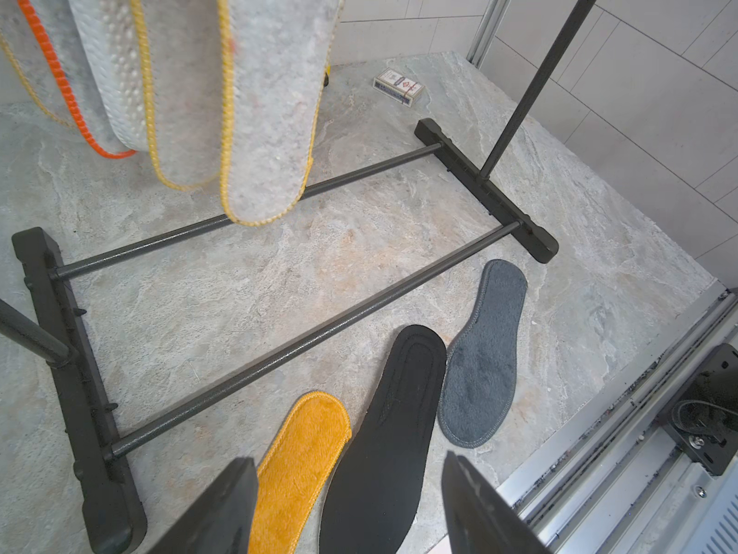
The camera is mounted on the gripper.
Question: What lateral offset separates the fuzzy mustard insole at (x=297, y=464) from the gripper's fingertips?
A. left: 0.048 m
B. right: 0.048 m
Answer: A. left: 0.048 m

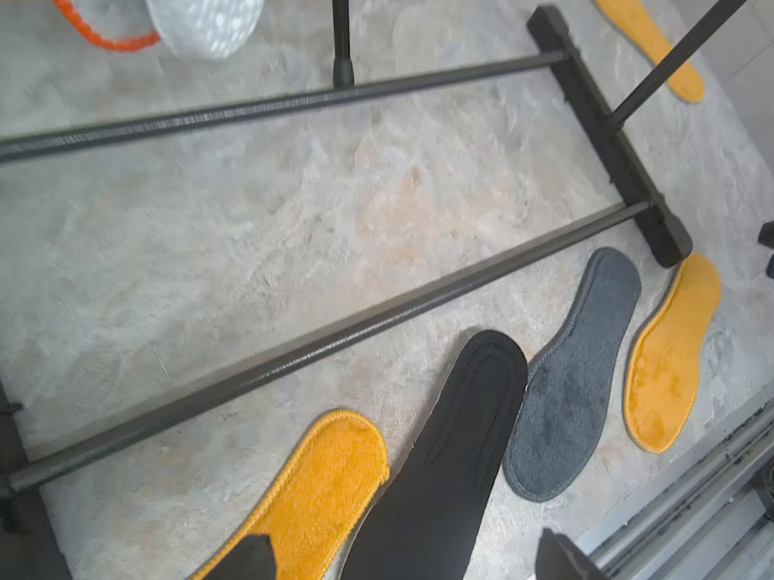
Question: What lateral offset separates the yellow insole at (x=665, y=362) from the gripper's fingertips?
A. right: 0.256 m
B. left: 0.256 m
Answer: A. right: 0.256 m

